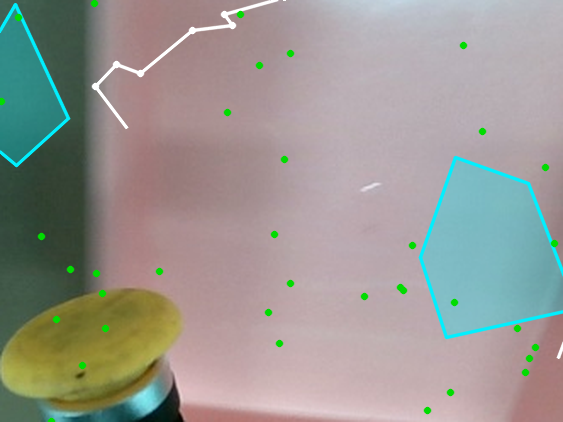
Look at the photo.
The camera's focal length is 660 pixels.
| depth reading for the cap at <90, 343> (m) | 0.135 |
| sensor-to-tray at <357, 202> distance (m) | 0.336 |
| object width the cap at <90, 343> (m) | 0.039 |
